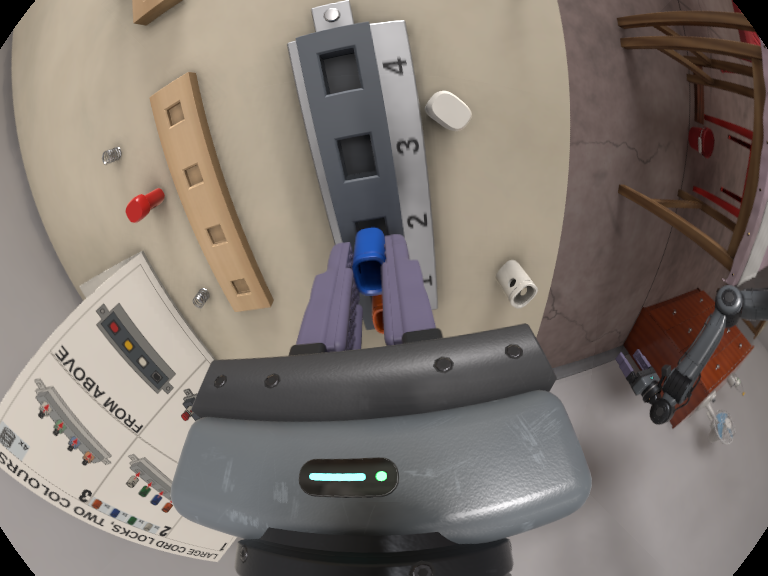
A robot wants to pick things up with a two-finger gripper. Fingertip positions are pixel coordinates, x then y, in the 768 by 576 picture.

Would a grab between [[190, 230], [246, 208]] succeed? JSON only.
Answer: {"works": true}

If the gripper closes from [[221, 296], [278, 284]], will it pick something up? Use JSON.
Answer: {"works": false, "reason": "off_balance"}

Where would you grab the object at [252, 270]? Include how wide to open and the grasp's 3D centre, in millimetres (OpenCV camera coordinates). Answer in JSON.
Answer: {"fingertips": [[181, 214], [242, 191]], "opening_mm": 63, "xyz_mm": [-133, -64, 171]}

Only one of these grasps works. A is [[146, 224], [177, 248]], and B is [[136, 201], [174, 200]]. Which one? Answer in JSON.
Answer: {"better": "B", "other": "misses"}

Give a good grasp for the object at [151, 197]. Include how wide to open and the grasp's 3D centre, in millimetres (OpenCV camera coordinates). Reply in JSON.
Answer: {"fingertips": [[145, 178], [163, 220]], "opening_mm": 40, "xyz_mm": [-186, -71, 157]}

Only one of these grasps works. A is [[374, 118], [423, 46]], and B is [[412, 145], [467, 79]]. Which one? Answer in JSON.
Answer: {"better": "B", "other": "misses"}

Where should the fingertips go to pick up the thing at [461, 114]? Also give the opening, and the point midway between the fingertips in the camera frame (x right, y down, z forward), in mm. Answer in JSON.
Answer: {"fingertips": [[419, 134], [460, 88]], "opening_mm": 40, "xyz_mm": [34, -108, 139]}

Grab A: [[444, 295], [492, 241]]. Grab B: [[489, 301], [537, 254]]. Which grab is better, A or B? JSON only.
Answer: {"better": "B", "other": "misses"}

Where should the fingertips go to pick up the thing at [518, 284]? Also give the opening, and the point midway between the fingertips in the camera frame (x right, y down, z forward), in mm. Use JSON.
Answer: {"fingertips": [[491, 295], [530, 256]], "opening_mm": 48, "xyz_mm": [107, -10, 212]}

